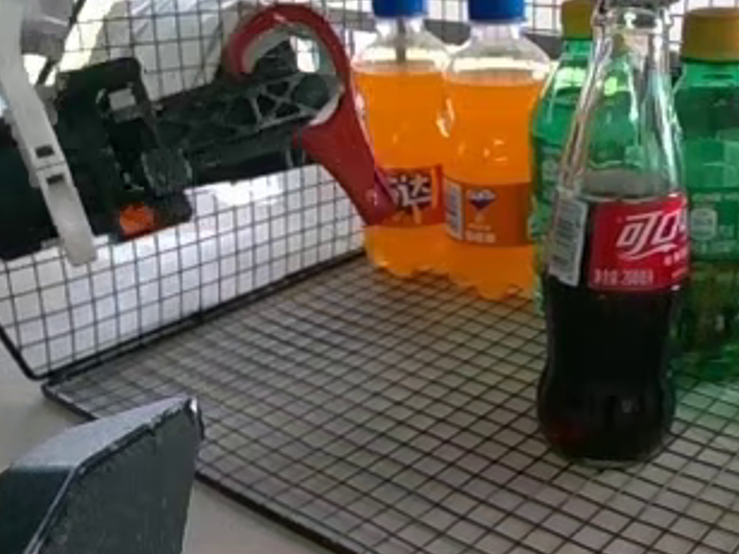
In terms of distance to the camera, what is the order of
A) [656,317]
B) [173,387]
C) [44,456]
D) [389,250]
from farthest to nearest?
[389,250], [173,387], [656,317], [44,456]

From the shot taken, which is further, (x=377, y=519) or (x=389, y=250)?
(x=389, y=250)

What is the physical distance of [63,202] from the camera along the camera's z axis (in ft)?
1.093

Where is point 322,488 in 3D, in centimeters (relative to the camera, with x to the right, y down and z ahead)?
(-1.7, 8.0, 35.7)

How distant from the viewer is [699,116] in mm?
379

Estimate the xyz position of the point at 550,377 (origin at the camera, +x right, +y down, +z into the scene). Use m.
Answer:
(0.070, 0.039, 0.359)

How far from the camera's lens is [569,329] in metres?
0.343

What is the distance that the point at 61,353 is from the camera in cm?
47.3

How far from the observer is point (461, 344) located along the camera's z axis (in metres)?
0.463

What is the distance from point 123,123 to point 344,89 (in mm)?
95

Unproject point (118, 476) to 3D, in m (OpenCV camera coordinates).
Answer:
(-0.022, 0.017, 0.083)

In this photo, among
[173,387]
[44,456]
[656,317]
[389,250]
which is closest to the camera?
[44,456]

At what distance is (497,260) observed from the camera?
485 millimetres

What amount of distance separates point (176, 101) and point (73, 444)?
11.43 inches

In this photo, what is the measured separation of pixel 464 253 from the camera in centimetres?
49.8

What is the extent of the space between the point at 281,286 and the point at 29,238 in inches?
8.23

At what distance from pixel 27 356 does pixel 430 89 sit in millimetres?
242

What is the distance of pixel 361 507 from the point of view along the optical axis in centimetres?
34.4

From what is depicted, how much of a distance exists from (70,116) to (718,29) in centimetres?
24.3

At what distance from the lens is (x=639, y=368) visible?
33.7 centimetres

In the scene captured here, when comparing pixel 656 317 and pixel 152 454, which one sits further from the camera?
pixel 656 317

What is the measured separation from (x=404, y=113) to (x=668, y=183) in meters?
0.208

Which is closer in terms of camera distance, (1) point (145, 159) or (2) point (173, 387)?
(1) point (145, 159)
